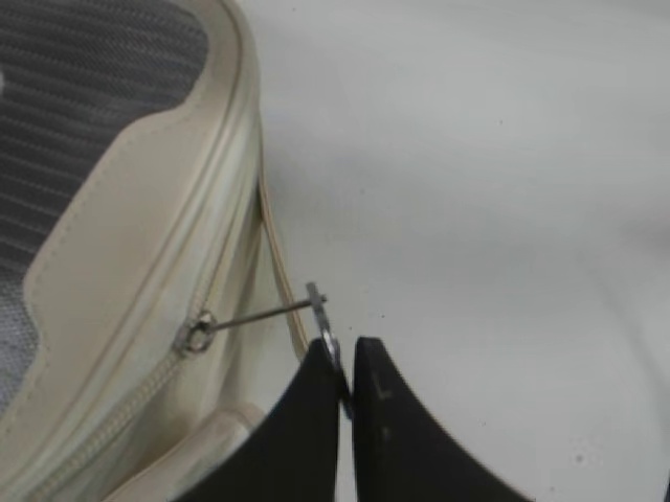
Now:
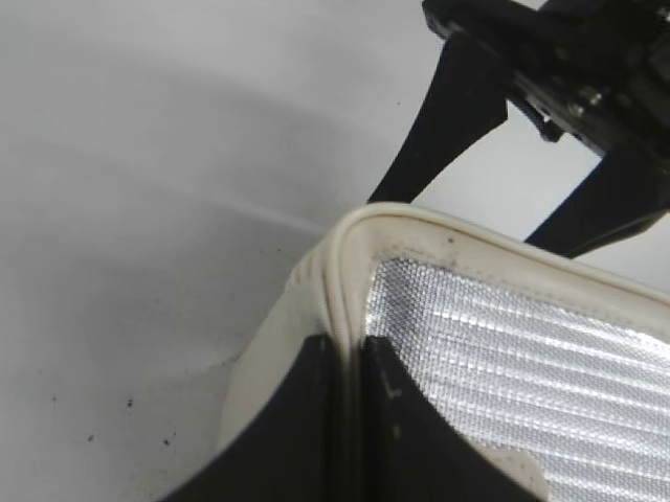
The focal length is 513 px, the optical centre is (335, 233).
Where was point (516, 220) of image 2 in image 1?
[367, 106]
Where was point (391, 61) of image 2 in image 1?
out of view
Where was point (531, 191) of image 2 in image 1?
[395, 85]
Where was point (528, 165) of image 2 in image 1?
[401, 64]
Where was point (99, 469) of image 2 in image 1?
out of view
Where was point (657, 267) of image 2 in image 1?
[523, 167]
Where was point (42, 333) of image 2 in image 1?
out of view
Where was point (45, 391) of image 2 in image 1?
out of view
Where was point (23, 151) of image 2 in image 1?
out of view
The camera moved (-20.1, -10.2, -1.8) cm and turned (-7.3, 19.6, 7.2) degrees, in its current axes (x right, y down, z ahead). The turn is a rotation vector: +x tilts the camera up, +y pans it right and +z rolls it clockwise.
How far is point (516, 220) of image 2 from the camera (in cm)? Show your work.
In image 1: (367, 106)
Lens distortion: small
Corrected for the turn = (367, 106) rotated by (7.3, -19.6, -7.2) degrees = (163, 34)
Disparity in x = 163 − 516 = -353 px
Pixels from centre = 163 − 335 = -172 px
Depth = (focal length × move right − pixels from centre × move ahead) / disparity = (513 × (-20.1) − (-172) × (-1.8)) / (-353) = (-10311.3 − 309.6) / (-353) = -10620.9 / (-353) = 30.1 cm
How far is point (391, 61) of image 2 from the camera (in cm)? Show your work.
In image 1: out of view, so can't triangulate
Depth by eye ≈ 32.2 cm
